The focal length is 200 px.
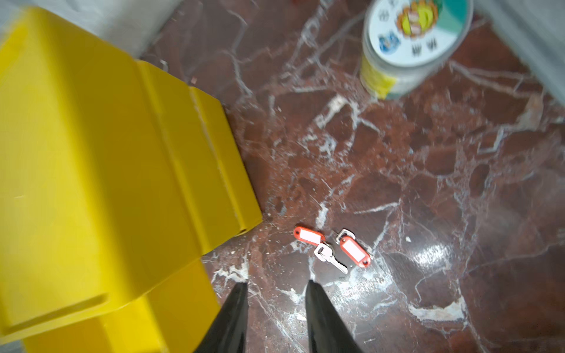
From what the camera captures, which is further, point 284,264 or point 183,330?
point 284,264

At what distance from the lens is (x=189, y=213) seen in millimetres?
193

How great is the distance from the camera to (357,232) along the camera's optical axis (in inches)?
11.30

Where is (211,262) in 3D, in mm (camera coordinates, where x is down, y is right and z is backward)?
(150, -123, -375)

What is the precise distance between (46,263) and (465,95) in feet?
1.40

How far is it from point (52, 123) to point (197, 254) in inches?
5.32

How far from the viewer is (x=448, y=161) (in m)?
0.25

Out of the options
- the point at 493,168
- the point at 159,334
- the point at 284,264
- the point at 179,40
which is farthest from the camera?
the point at 179,40

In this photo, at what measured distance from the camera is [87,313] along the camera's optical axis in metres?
0.13

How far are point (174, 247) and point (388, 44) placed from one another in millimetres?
255

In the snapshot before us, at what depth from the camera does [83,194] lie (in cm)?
12.7

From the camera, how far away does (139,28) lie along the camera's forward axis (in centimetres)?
40.3

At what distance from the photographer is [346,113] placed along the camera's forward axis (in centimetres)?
28.4

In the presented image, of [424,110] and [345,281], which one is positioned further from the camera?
[345,281]

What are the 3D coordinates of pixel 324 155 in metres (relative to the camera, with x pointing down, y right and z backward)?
(-0.031, 0.073, -0.297)

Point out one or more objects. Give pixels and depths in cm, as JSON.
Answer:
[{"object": "table", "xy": [427, 183], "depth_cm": 25.6}]

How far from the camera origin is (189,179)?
0.21m

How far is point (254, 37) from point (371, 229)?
332mm
